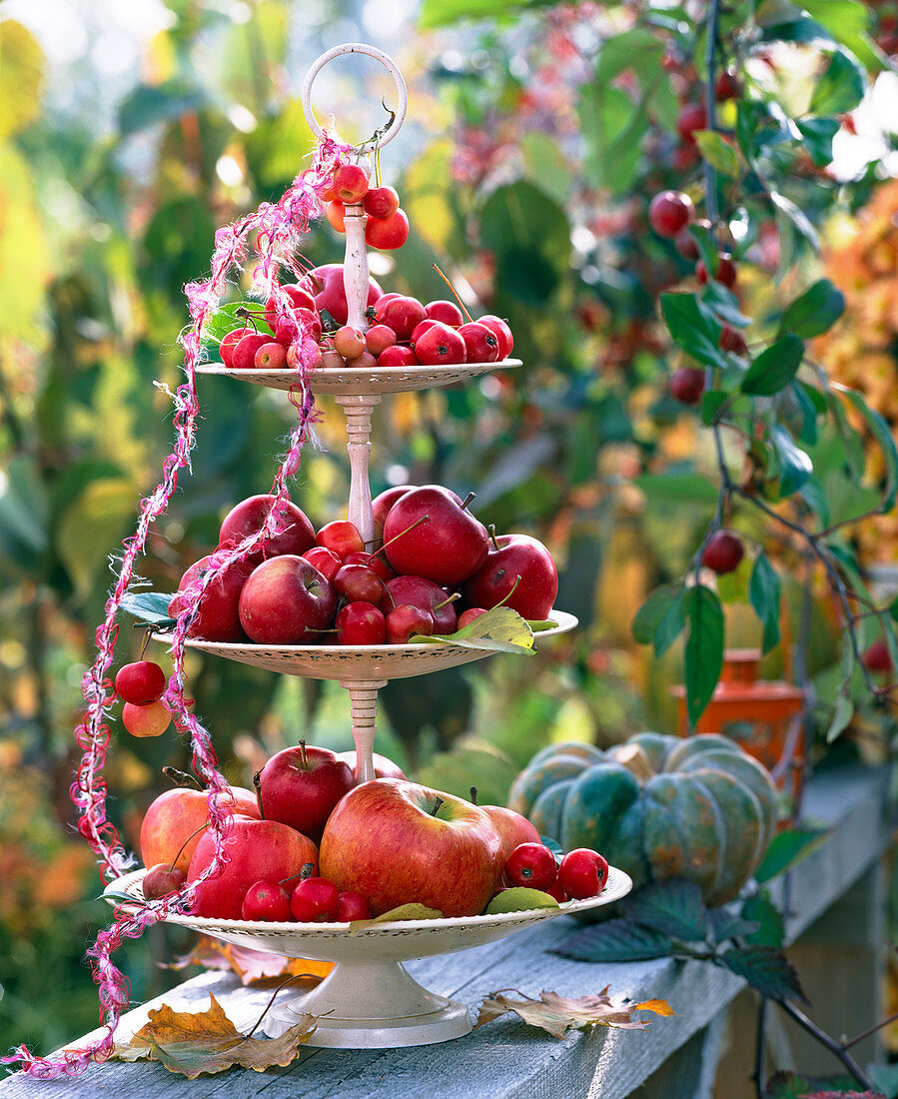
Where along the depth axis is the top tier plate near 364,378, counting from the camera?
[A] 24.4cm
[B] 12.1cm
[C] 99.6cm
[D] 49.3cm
C
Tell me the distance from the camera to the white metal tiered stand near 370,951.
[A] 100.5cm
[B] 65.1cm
A
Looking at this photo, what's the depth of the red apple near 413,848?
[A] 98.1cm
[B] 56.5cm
A
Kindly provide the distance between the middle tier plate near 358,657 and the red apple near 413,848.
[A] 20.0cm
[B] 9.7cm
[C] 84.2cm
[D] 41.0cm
B
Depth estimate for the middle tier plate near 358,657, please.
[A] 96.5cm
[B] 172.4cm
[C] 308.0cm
A
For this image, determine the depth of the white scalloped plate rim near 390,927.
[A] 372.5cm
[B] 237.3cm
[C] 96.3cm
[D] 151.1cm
C
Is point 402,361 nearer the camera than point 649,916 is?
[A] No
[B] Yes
B
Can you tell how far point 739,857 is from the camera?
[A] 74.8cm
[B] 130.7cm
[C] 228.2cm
B
